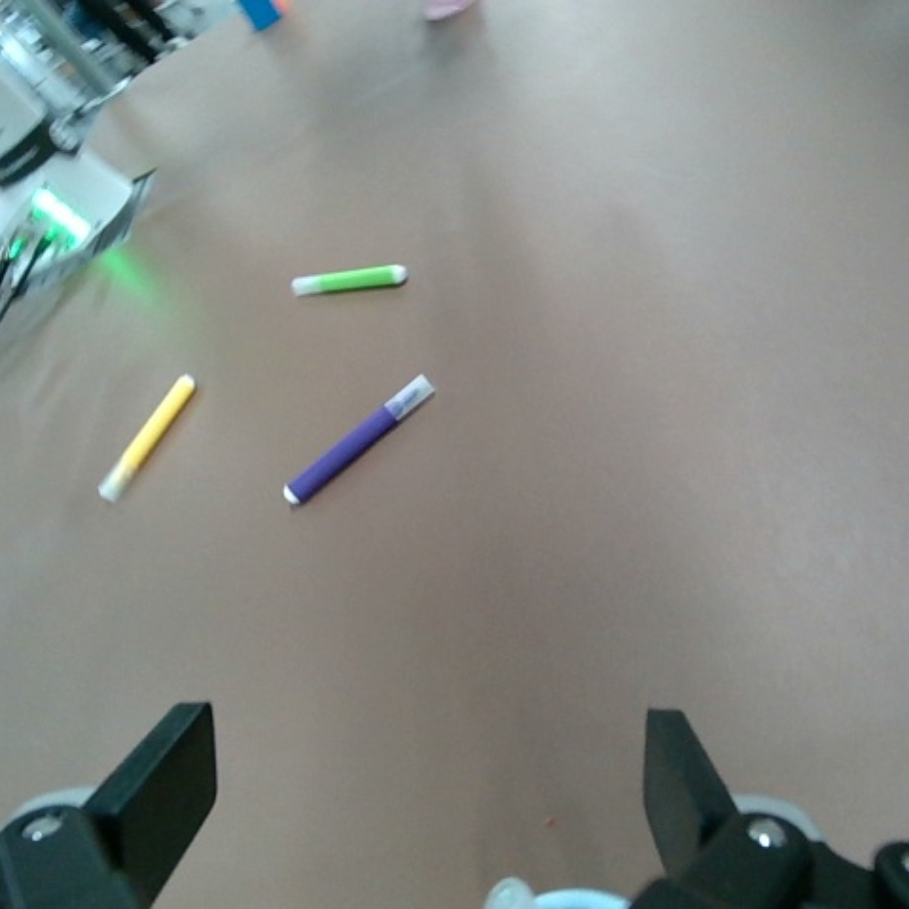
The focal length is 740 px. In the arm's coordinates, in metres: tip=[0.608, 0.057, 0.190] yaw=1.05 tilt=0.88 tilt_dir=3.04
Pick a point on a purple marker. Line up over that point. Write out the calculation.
Purple marker: at (419, 389)
Spot straight below the gripper: (664, 856)
Gap right in the image ≈ -0.126 m
Gap up in the image ≈ 0.313 m
Image right, in the arm's axes = (cos(yaw), sin(yaw)) = (cos(1.05), sin(1.05)) = (0.498, 0.867)
Image up, in the arm's axes = (-sin(yaw), cos(yaw)) = (-0.867, 0.498)
Move = gap right · image right + gap up · image up = -0.126 · (0.498, 0.867) + 0.313 · (-0.867, 0.498) = (-0.334, 0.047) m
New position = tip + move = (0.608, 0.057) + (-0.334, 0.047) = (0.274, 0.104) m
Length of the move = √((-0.334)² + 0.047²) = 0.337 m
Already lined up (within 0.02 m)? 0.337 ≥ 0.02, so no
